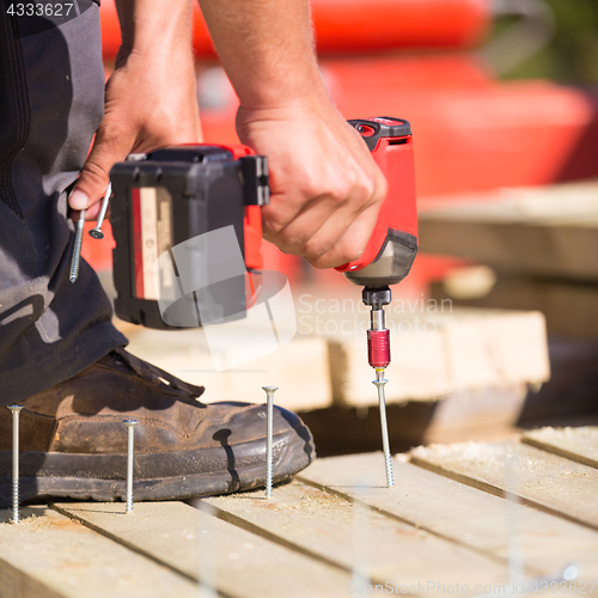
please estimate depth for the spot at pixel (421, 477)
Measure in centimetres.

The spot at pixel (421, 477) sits about 97.5 centimeters away.

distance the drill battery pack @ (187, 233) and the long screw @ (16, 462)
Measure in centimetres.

Roughly 21.6 centimeters.

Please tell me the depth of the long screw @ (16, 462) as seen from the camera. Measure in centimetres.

Close to 91.2 centimeters.

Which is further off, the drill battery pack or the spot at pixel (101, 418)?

It's the spot at pixel (101, 418).

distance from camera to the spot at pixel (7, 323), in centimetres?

I'd estimate 91.3 centimeters.

